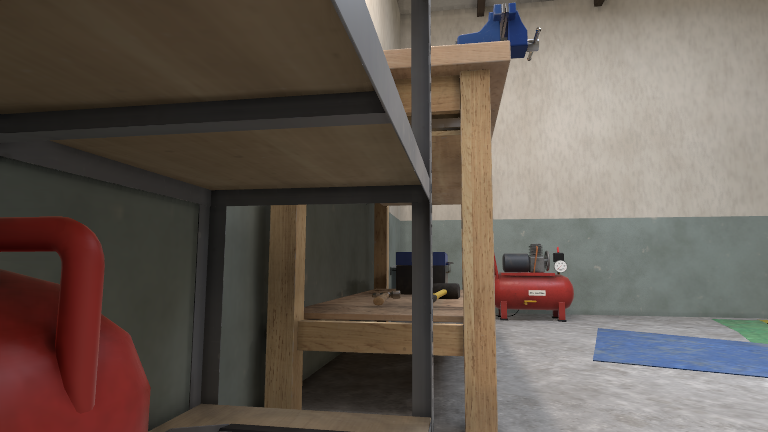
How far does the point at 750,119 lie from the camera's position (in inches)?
135.65

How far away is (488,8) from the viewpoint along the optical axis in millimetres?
3891

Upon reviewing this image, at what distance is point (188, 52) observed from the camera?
1.063 feet

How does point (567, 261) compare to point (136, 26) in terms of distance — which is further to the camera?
point (567, 261)

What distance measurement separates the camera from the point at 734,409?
3.823ft

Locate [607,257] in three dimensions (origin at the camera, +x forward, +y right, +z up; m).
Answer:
(3.506, 1.737, -0.323)

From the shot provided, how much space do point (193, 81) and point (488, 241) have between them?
30.68 inches

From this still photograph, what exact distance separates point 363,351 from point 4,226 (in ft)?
3.087

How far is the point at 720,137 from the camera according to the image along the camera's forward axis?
346.7cm

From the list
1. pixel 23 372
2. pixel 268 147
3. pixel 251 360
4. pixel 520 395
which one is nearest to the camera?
pixel 23 372

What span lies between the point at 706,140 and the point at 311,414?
12.663ft

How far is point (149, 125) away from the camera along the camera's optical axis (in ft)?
1.396

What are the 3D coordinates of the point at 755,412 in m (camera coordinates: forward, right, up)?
(1.142, 0.940, -0.497)

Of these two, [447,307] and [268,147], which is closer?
[268,147]

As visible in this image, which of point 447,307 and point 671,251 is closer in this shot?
point 447,307

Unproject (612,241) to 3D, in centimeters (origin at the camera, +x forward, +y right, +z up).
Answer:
(351.3, 178.0, -19.9)

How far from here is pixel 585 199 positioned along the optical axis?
3.583m

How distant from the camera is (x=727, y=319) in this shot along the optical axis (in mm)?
3200

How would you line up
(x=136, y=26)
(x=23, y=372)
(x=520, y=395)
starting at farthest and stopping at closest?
(x=520, y=395)
(x=136, y=26)
(x=23, y=372)

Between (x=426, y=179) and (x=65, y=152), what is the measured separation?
0.506 metres

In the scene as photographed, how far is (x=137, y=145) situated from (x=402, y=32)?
3.784 meters

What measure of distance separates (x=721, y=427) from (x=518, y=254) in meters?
2.190

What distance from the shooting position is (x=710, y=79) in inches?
138.80
